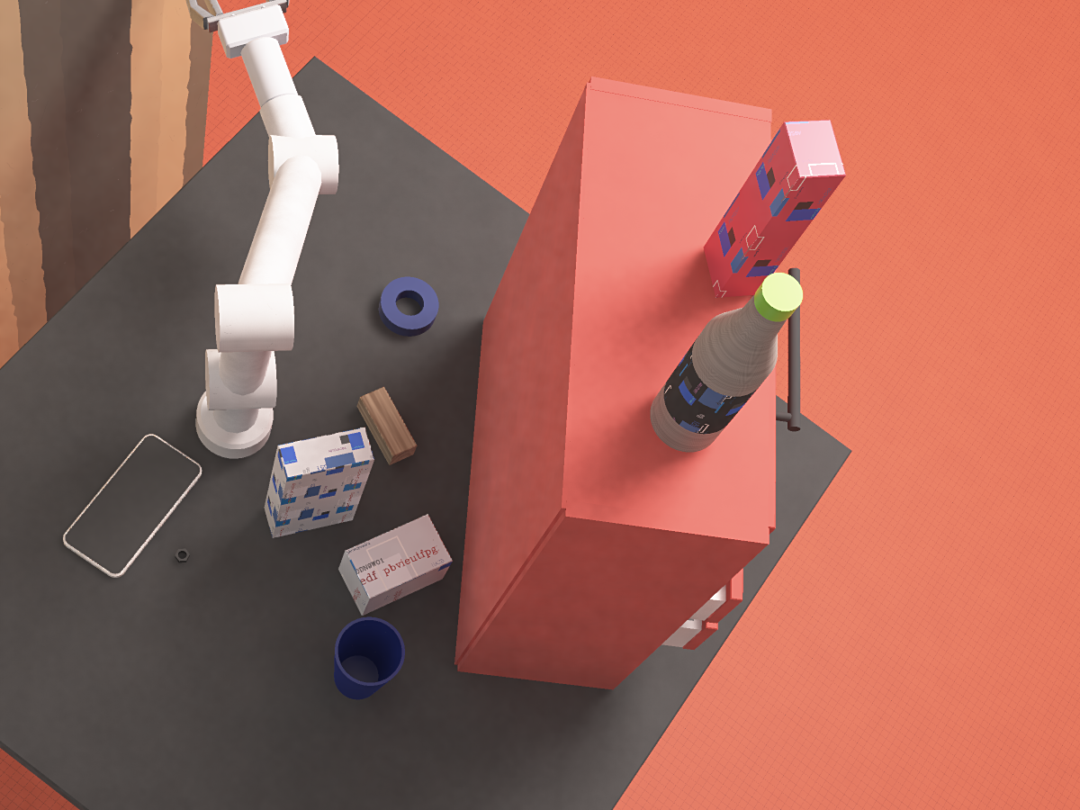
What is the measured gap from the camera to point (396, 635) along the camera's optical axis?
1677 mm

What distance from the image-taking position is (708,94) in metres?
3.31

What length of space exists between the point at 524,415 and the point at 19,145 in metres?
0.70

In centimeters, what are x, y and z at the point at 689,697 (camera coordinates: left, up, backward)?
(-24.7, -48.3, -281.8)

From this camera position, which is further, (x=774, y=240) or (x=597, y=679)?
(x=597, y=679)

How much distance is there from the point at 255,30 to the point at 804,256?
1.63 m

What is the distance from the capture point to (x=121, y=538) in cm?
174.7

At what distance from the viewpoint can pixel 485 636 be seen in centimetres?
165.7

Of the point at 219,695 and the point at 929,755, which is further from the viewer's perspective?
the point at 929,755

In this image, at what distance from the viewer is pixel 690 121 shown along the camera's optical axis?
59.71 inches

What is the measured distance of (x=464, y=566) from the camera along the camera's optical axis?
1.81m

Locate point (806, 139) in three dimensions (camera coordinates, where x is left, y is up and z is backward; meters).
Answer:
(-0.201, 0.199, -1.285)

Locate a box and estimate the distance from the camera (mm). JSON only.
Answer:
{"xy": [318, 481], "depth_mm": 1667}

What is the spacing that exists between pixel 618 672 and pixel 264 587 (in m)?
0.38

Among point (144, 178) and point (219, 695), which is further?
point (144, 178)

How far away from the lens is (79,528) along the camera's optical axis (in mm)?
1742

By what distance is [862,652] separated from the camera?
9.574 ft

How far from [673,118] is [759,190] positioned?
0.20 m
